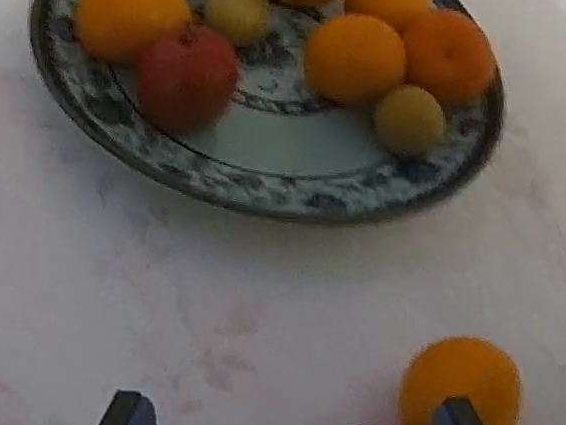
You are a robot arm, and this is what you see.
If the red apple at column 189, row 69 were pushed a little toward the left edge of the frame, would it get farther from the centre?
yes
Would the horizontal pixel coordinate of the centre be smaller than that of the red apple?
no
